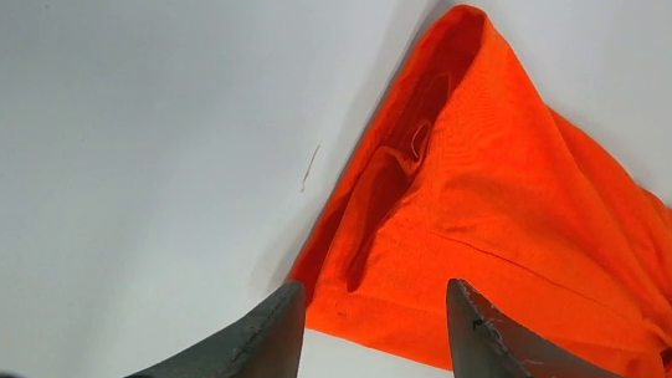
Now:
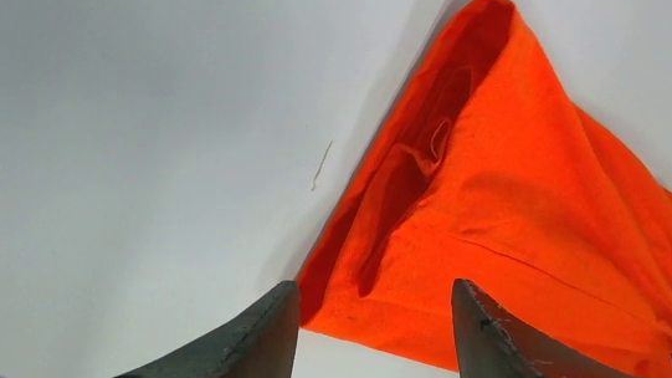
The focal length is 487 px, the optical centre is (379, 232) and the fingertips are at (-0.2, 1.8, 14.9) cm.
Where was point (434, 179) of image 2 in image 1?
[416, 178]
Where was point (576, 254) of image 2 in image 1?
[559, 252]
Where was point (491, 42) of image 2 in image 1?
[466, 50]
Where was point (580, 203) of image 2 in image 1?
[561, 203]
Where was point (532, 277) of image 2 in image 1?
[516, 275]
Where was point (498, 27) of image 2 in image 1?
[472, 36]
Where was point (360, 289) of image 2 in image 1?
[349, 285]
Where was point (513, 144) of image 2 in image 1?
[492, 146]
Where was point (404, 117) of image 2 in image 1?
[387, 121]
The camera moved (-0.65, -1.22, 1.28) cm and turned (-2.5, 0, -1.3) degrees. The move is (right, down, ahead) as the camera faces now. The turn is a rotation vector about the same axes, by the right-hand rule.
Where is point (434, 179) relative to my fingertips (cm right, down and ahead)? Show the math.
In image 1: (416, 178)
Lens distortion: small
Without the rotation = (416, 178) rotated by (2.5, 0, 1.3) degrees = (418, 157)
Parallax in y = 157 − 179 = -22 px
Pixels from centre = 157 − 232 = -75 px
Depth = (focal length × move down − pixels from centre × move ahead) / parallax = (487 × (-1.22) − (-75) × 1.28) / (-22) = (-594.14 − (-96)) / (-22) = -498.14 / (-22) = 22.6 cm
Right of the camera = (x − centre x) × depth / focal length = (434 − 379) × 22.6 / 487 = 2.6 cm
Down from the camera = (y − centre y) × depth / focal length = (179 − 232) × 22.6 / 487 = -2.5 cm
From the fingertips = (right, down, depth) − fingertips = (2.6, -2.5, 22.6) − (-0.2, 1.8, 14.9) = (2.8, -4.3, 7.7) cm
Between the fingers? no
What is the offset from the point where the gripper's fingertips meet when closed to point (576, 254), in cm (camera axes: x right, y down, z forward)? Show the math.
In image 1: (559, 252)
Lens distortion: small
Without the rotation = (559, 252) rotated by (2.5, 0, 1.3) degrees = (559, 235)
Parallax in y = 235 − 254 = -19 px
Pixels from centre = 235 − 232 = 3 px
Depth = (focal length × move down − pixels from centre × move ahead) / parallax = (487 × (-1.22) − 3 × 1.28) / (-19) = (-594.14 − 3.84) / (-19) = -597.98 / (-19) = 31.5 cm
Right of the camera ≈ 12.9 cm
Down from the camera ≈ 1.4 cm
From the fingertips = (right, down, depth) − fingertips = (12.9, 1.4, 31.5) − (-0.2, 1.8, 14.9) = (13.1, -0.4, 16.6) cm
Between the fingers? no
